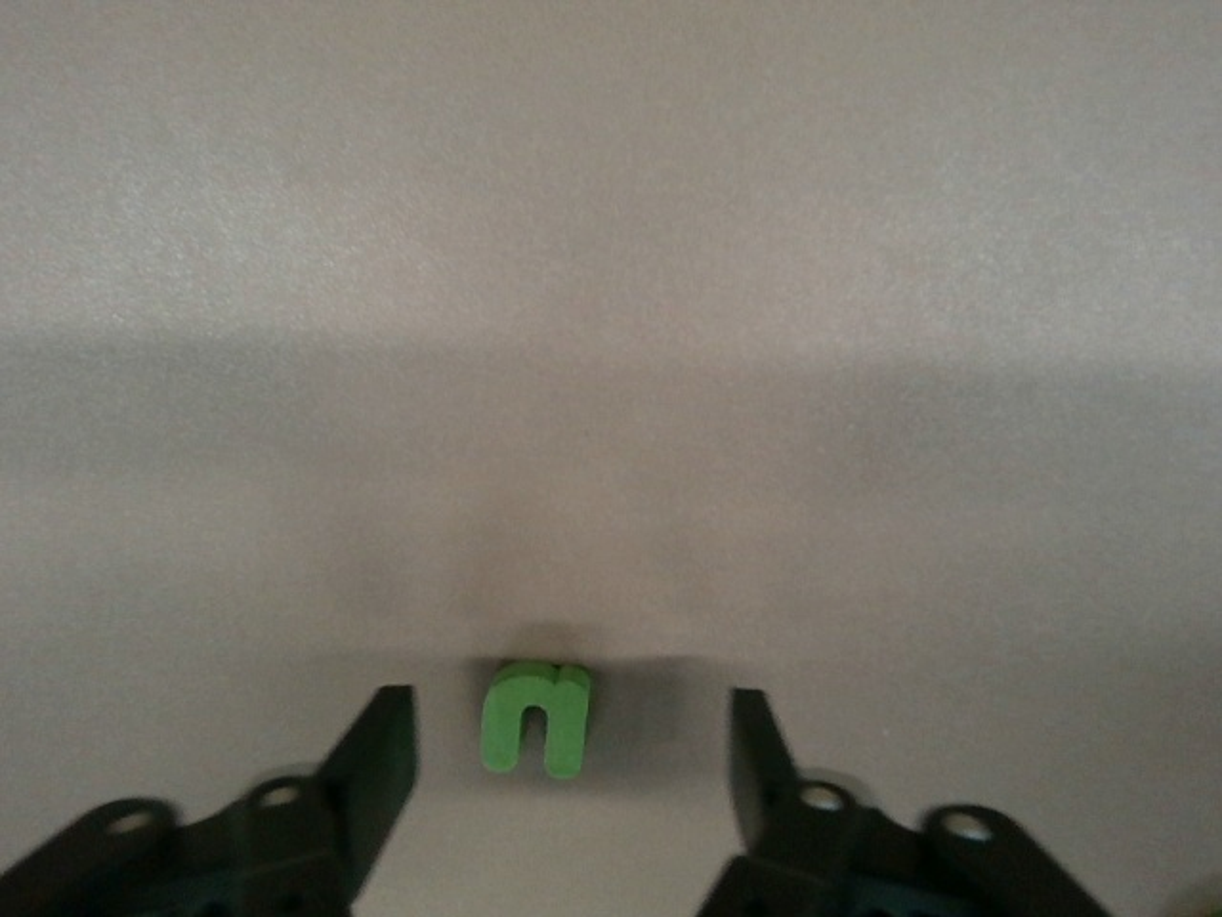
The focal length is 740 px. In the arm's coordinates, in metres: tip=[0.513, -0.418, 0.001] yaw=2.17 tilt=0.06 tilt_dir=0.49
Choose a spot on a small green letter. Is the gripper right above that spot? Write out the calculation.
Small green letter: at (558, 688)
Where the gripper would land: (570, 746)
Error right in the image ≈ -0.003 m
Error up in the image ≈ 0.014 m
Image right, in the arm's axes = (cos(yaw), sin(yaw)) = (cos(2.17), sin(2.17)) = (-0.564, 0.826)
Image up, in the arm's axes = (-sin(yaw), cos(yaw)) = (-0.826, -0.564)
Move = error right · image right + error up · image up = -0.003 · (-0.564, 0.826) + 0.014 · (-0.826, -0.564) = (-0.010, -0.010) m
Target = tip + move = (0.513, -0.418) + (-0.010, -0.010) = (0.503, -0.428) m
Length of the move = √((-0.010)² + (-0.010)²) = 0.014 m
Lined up (within 0.02 m)? 0.014 < 0.02, so yes
